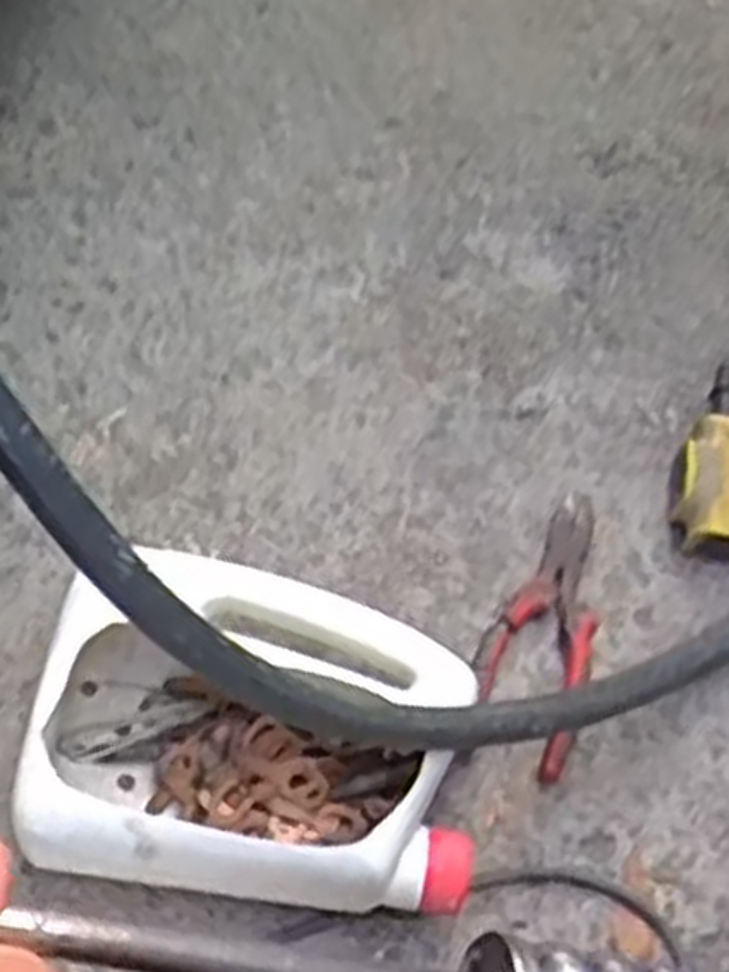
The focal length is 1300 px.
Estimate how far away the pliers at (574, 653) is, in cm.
75.8
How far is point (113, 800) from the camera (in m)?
0.651
